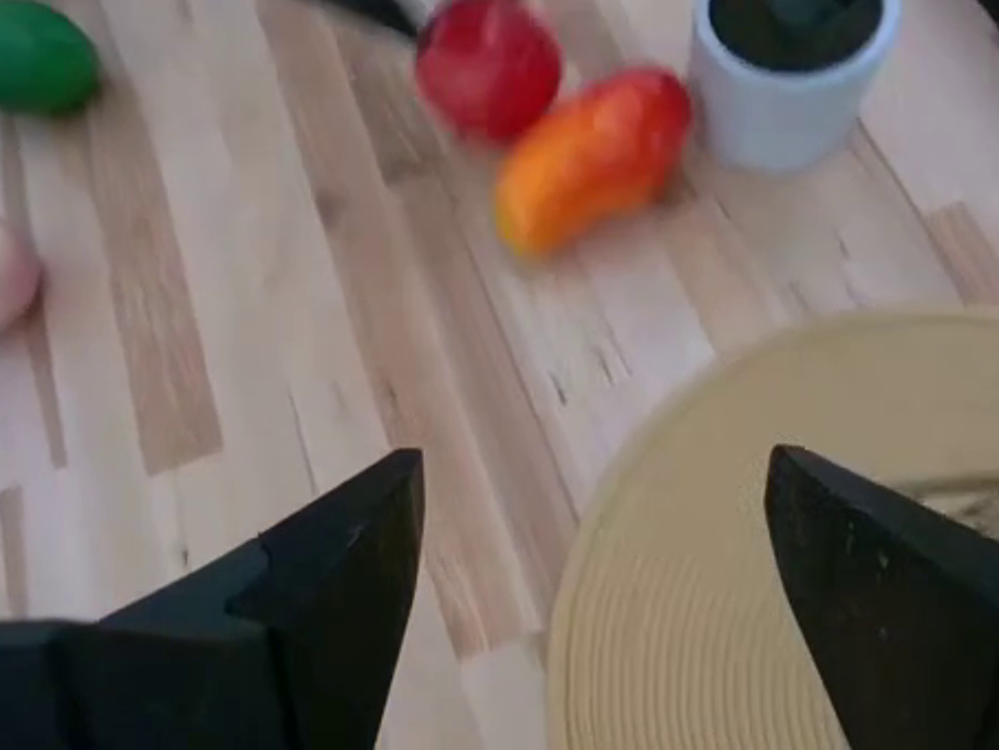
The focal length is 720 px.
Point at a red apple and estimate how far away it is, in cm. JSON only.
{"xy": [490, 56], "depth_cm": 35.0}
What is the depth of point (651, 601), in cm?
34.1
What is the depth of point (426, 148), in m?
0.431
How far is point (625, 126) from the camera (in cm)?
35.1
